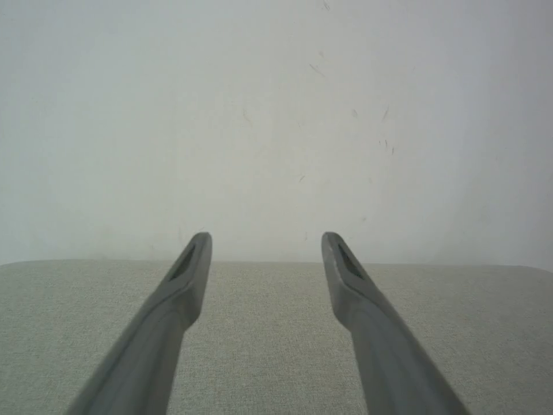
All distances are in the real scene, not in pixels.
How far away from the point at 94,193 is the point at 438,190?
692 mm

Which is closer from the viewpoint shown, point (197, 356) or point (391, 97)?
point (197, 356)

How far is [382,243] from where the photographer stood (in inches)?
25.29

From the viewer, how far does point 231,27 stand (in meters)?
0.437

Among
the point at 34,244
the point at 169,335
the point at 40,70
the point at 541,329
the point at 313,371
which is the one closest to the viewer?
the point at 169,335

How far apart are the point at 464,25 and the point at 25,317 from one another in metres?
0.779

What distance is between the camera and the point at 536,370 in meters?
0.278

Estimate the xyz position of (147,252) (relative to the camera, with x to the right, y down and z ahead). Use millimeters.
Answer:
(-266, 93, 582)

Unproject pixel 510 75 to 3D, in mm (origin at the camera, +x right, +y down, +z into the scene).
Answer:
(451, -255, 520)

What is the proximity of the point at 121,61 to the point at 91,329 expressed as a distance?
1.283 feet

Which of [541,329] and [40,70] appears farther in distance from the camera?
[40,70]

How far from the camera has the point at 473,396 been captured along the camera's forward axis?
0.252 metres

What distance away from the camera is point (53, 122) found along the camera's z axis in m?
0.461

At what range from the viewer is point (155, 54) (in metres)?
0.438

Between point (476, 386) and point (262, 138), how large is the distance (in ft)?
1.455

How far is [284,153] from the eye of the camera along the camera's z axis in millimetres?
531

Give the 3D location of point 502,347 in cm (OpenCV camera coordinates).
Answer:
(24.9, 15.5, 30.5)

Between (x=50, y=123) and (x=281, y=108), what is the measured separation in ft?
1.287

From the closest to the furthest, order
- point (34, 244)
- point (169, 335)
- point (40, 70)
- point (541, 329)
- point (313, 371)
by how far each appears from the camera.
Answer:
point (169, 335), point (313, 371), point (541, 329), point (40, 70), point (34, 244)

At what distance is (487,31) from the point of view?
0.485 metres

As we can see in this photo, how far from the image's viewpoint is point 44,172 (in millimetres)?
496

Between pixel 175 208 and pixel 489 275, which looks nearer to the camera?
pixel 489 275

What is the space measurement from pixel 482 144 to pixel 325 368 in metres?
0.560
